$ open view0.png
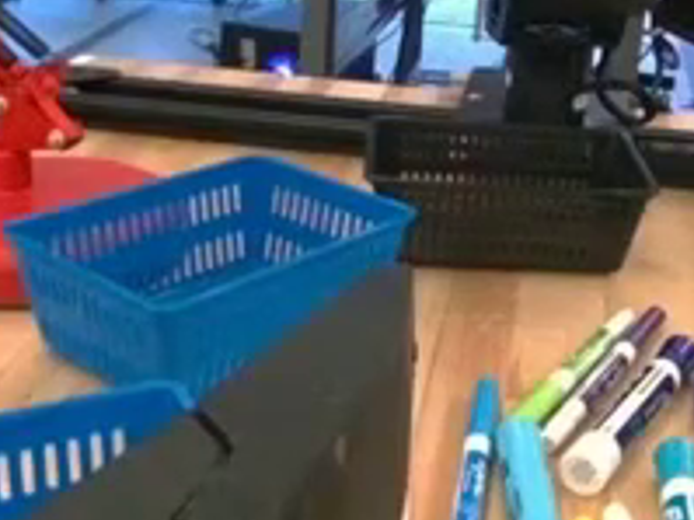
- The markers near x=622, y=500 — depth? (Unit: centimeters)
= 43
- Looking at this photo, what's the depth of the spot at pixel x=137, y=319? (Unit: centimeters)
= 44
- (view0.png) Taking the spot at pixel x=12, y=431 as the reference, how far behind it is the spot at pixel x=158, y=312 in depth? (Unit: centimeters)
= 7
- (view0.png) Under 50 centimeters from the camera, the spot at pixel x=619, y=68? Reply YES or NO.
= NO
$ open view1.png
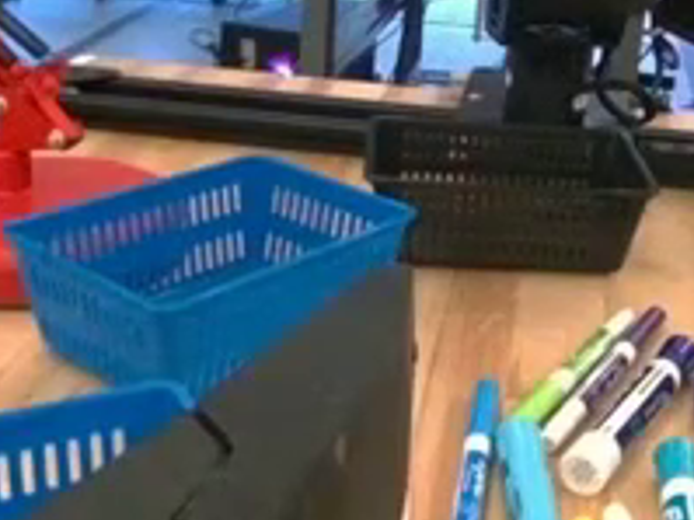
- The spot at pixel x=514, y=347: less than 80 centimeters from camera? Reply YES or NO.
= YES
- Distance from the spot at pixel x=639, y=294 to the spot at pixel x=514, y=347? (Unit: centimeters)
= 10
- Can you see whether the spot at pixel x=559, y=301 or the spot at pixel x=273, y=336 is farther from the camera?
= spot at pixel x=559, y=301
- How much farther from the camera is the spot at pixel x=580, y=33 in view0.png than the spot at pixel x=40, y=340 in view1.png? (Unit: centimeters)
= 18
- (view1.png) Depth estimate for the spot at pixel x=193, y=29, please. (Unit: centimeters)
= 369
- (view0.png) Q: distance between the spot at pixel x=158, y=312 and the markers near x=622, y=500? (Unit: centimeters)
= 19
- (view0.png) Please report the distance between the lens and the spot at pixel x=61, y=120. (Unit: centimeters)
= 60
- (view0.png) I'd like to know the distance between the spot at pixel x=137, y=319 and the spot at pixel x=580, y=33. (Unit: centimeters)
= 39
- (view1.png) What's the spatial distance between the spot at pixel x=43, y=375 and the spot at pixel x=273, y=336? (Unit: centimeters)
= 10
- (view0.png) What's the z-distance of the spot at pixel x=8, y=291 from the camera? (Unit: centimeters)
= 55
